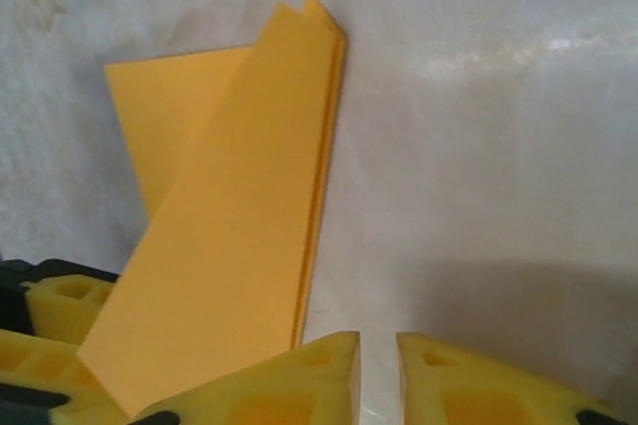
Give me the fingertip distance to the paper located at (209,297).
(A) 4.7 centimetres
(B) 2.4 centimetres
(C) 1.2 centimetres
(A) 4.7 centimetres
